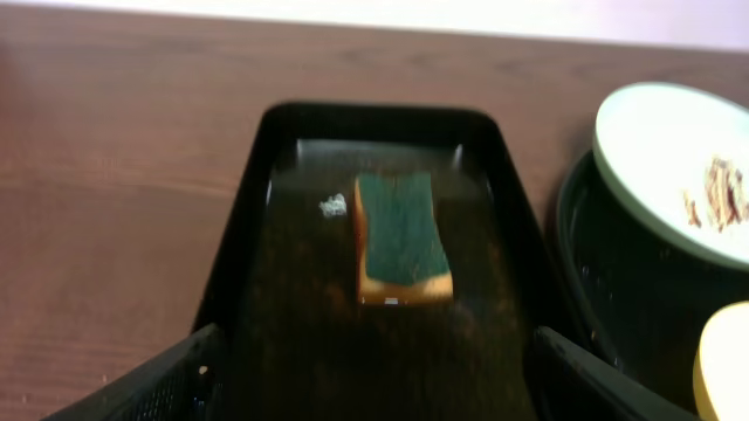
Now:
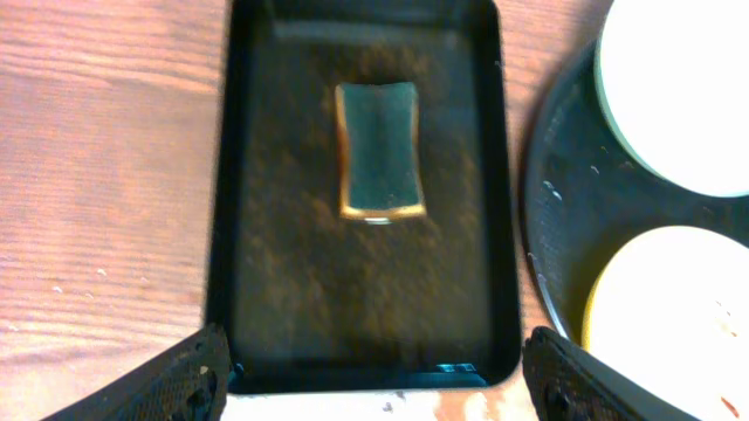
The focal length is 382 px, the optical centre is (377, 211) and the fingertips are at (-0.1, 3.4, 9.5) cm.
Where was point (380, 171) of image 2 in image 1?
[401, 244]
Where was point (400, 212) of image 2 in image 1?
[428, 289]
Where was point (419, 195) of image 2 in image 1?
[447, 267]
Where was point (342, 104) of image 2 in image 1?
[359, 190]
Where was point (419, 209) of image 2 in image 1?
[449, 288]
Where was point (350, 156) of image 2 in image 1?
[368, 232]
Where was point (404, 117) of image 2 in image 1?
[423, 198]
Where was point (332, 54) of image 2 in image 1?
[349, 164]
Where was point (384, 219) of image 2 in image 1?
[408, 301]
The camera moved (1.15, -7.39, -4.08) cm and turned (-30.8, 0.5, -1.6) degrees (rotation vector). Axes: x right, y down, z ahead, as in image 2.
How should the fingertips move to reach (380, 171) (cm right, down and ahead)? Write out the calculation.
Same point in image 1: (401, 244)
Lens distortion: small
Corrected for the turn = (401, 244) rotated by (30.8, -0.5, 1.6) degrees = (402, 27)
Disparity in y = 27 - 171 = -144 px
Pixels from centre = 27 - 211 = -184 px
Depth = (focal length * move down - pixels from centre * move ahead) / disparity = (382 * (-7.39) - (-184) * (-4.08)) / (-144) = (-2822.98 - 750.72) / (-144) = -3573.7 / (-144) = 24.8 cm
Right of the camera = (x - centre x) * depth / focal length = (380 - 377) * 24.8 / 382 = 0.2 cm
Down from the camera = (y - centre y) * depth / focal length = (171 - 211) * 24.8 / 382 = -2.6 cm
From the fingertips = (right, down, depth) - fingertips = (0.2, -2.6, 24.8) - (-0.1, 3.4, 9.5) = (0.3, -6.0, 15.3) cm
Between the fingers? no
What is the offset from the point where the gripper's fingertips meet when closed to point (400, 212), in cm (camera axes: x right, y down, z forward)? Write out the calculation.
Same point in image 1: (428, 289)
Lens distortion: small
Corrected for the turn = (428, 289) rotated by (30.8, -0.5, 1.6) degrees = (427, 79)
Disparity in y = 79 - 212 = -133 px
Pixels from centre = 79 - 211 = -132 px
Depth = (focal length * move down - pixels from centre * move ahead) / disparity = (382 * (-7.39) - (-132) * (-4.08)) / (-133) = (-2822.98 - 538.56) / (-133) = -3361.54 / (-133) = 25.3 cm
Right of the camera = (x - centre x) * depth / focal length = (400 - 377) * 25.3 / 382 = 1.5 cm
Down from the camera = (y - centre y) * depth / focal length = (212 - 211) * 25.3 / 382 = 0.1 cm
From the fingertips = (right, down, depth) - fingertips = (1.5, 0.1, 25.3) - (-0.1, 3.4, 9.5) = (1.6, -3.3, 15.8) cm
Between the fingers? no
